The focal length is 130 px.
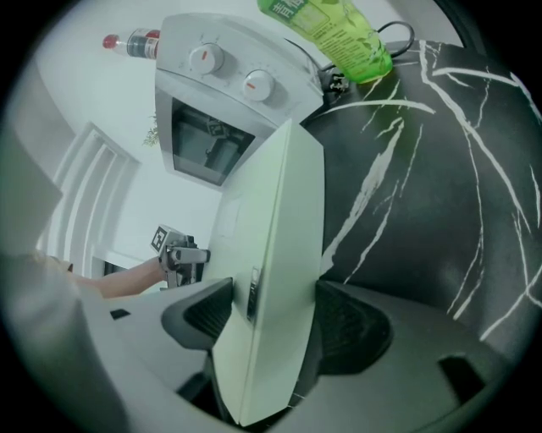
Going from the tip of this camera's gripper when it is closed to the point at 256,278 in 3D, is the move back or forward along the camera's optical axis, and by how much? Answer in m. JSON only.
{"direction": "back", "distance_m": 0.031}

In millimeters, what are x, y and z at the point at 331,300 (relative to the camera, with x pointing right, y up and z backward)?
(36, -52, -66)

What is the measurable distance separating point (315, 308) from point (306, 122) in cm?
25.7

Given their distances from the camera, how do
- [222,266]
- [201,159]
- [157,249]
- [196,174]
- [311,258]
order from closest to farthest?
1. [311,258]
2. [222,266]
3. [157,249]
4. [201,159]
5. [196,174]

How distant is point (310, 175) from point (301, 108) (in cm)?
12.4

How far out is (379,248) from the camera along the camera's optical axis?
0.072 metres

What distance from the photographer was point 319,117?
6.47 inches

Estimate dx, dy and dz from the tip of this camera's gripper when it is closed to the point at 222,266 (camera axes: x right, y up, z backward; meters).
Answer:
(-0.045, 0.001, -0.014)

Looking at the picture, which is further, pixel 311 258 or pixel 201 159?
pixel 201 159

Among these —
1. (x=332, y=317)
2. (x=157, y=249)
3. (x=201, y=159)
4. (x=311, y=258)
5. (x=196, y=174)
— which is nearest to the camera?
(x=332, y=317)

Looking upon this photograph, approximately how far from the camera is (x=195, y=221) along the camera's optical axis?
36.24 inches

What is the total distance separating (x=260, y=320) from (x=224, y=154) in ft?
1.023

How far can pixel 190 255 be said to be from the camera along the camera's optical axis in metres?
0.217

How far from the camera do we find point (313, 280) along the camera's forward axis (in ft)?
0.297

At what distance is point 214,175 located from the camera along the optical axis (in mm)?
361

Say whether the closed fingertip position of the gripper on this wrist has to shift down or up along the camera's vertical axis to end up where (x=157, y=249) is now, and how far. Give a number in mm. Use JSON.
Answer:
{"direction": "down", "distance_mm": 24}

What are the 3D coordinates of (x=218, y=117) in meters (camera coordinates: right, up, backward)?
(-0.087, 0.159, -0.167)

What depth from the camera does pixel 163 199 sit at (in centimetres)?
80.5

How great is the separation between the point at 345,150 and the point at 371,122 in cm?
4.2

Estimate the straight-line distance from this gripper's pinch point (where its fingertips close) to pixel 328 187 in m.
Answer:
0.107

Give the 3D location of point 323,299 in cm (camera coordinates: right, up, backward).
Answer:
(3.5, -5.8, -7.6)

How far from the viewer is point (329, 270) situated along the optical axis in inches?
3.89

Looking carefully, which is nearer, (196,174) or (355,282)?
(355,282)

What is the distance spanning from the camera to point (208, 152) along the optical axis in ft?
0.883

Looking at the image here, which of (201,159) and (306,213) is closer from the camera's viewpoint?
(306,213)

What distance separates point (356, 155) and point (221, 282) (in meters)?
0.160
